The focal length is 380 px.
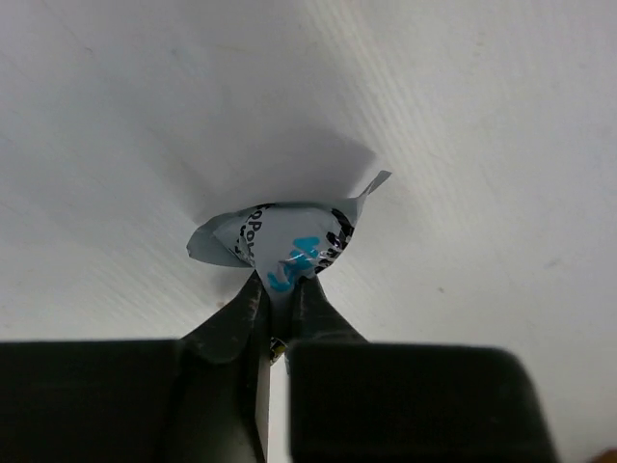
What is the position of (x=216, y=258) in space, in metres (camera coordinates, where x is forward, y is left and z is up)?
(0.157, 0.035, -0.009)

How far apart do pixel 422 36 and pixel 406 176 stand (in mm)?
48

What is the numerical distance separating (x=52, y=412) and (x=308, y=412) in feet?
0.081

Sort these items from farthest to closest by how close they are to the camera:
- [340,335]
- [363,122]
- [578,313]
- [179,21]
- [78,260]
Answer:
[578,313], [78,260], [363,122], [179,21], [340,335]

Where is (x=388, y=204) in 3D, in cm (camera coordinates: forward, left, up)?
(15.1, -3.5, 1.2)

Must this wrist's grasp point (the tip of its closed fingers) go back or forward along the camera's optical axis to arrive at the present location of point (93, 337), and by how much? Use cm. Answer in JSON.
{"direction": "forward", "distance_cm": 2.9}

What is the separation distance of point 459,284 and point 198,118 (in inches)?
5.33

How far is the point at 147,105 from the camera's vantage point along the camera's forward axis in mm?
124

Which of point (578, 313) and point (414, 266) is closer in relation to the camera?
point (414, 266)

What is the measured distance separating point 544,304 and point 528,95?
0.111 m

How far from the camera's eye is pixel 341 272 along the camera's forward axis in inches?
6.61

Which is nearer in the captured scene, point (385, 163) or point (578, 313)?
point (385, 163)

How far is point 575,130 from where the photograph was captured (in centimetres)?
14.0

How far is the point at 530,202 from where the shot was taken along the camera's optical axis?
0.510ft

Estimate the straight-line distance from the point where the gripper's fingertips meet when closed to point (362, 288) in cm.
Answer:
4.2

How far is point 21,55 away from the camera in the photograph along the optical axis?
11.3 cm

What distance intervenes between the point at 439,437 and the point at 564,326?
0.214 m

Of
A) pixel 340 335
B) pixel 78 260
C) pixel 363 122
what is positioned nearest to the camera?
pixel 340 335

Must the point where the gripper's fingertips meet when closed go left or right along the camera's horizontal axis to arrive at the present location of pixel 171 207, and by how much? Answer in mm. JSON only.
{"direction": "left", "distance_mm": 44}

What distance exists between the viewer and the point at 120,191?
13.9 centimetres

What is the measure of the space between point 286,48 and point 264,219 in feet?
0.182

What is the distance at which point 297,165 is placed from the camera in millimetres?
139

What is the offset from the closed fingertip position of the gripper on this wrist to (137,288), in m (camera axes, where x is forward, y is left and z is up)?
(0.015, 0.066, -0.007)

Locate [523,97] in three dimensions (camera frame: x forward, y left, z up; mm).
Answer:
(132, -78, 48)

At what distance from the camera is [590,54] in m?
0.125

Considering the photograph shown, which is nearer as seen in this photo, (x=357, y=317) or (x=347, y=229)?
(x=357, y=317)

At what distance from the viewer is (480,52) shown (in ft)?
0.402
